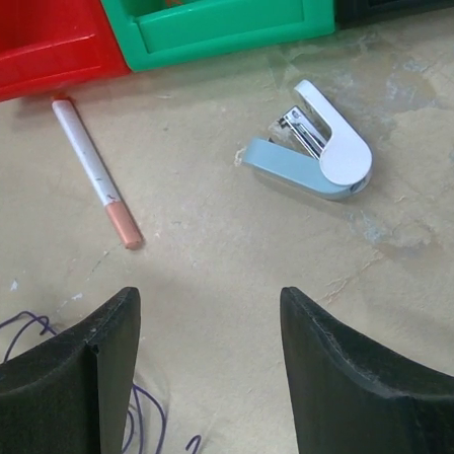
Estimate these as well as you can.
If the robot grabbed at the view's centre and missed the red plastic bin at (36, 65), which way should the next attempt move, right or left? Return JSON. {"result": "left"}
Scanning this image left to right, as in English, would you reach the red plastic bin at (36, 65) before or after the centre? Return JSON. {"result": "before"}
